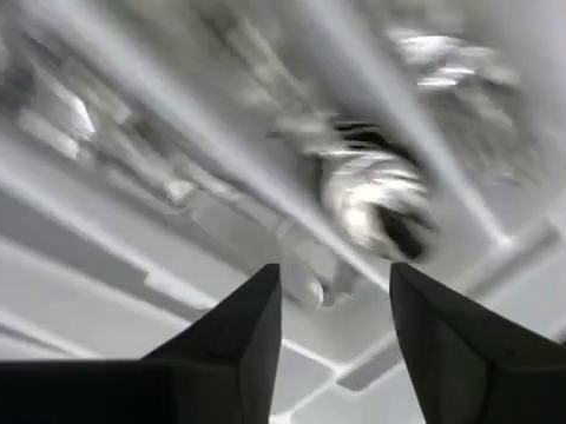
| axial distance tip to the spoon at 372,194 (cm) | 6.3 |
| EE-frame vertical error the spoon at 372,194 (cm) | 0.6 up |
